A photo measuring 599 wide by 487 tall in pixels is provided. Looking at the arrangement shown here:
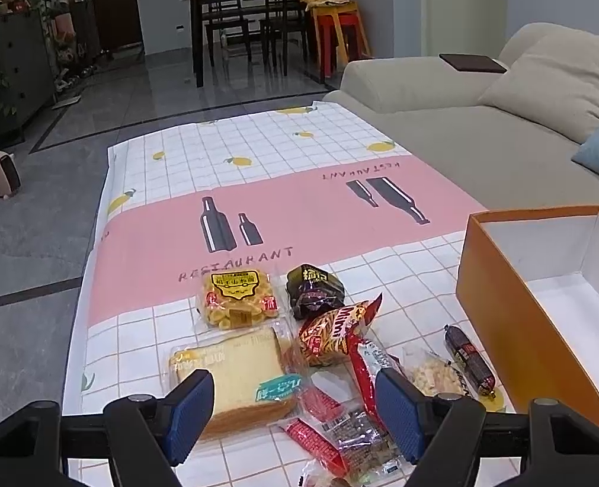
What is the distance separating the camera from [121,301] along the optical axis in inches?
21.64

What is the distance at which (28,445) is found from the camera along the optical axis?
0.07 m

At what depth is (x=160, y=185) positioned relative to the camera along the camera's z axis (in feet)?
2.74

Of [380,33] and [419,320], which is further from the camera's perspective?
[380,33]

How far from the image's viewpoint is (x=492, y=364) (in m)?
0.43

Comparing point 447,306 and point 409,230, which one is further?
point 409,230

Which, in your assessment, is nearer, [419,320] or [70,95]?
[419,320]

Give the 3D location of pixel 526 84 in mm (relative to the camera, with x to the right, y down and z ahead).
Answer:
(610, -438, 1026)

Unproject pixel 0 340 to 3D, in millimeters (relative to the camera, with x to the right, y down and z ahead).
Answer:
(-861, 266, 1038)

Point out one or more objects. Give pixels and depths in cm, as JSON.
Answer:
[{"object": "single dark sausage", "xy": [469, 360], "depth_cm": 41.4}, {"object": "yellow cracker pack", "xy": [239, 301], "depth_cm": 49.5}, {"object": "dark wrapped snack", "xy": [315, 289], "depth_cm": 50.7}, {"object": "orange box", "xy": [499, 304], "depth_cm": 40.7}, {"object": "beige sofa", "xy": [499, 114], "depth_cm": 106.9}, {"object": "bagged bread slice", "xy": [238, 381], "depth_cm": 39.5}]

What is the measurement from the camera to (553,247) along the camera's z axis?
19.74 inches

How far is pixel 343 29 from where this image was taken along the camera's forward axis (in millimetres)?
2774

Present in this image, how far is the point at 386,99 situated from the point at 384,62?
20.4cm

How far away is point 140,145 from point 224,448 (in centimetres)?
88.3

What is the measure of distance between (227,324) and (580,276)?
479 mm

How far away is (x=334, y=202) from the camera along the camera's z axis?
0.73m

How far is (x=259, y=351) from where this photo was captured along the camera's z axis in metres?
0.42

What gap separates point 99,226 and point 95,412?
0.46 metres
